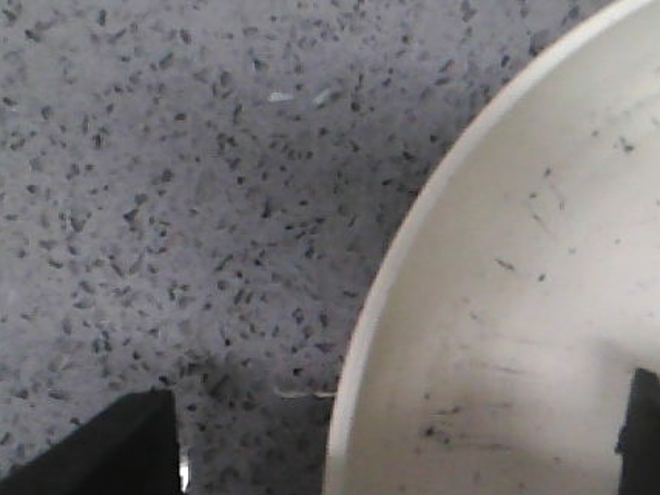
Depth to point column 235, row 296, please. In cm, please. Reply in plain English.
Point column 235, row 296 is at a depth of 14.6 centimetres.
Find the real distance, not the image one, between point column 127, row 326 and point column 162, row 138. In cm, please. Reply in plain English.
Between point column 127, row 326 and point column 162, row 138, the distance is 3.7 centimetres.
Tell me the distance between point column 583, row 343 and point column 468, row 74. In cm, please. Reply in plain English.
The straight-line distance between point column 583, row 343 and point column 468, row 74 is 5.8 centimetres.
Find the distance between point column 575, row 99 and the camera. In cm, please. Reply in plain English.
The camera depth at point column 575, row 99 is 13.0 centimetres.
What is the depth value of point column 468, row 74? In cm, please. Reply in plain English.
Point column 468, row 74 appears at a camera distance of 15.1 centimetres.
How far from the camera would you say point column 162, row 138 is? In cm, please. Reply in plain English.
The range from the camera to point column 162, row 138 is 15.3 centimetres.
